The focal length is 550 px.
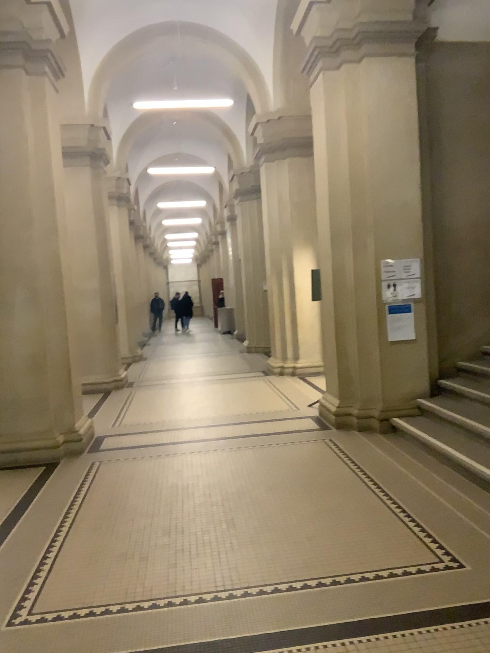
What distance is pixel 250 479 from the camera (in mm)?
4555

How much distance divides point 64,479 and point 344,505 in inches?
97.0

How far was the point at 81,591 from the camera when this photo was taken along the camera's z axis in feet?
9.69

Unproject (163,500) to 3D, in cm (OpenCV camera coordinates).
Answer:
(-62, 139, 421)

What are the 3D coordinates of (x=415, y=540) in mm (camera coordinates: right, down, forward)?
(1042, 1341, 3301)

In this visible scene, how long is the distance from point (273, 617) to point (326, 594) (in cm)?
32

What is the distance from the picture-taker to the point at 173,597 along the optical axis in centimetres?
285

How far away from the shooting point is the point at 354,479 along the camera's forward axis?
440 cm

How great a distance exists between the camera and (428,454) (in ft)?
15.8

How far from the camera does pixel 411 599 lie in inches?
106

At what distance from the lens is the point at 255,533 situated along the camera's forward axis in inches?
139

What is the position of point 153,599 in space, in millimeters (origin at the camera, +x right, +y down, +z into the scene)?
(-472, 1457, 2836)

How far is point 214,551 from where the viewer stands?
10.9 feet

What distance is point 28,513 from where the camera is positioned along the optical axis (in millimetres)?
4074
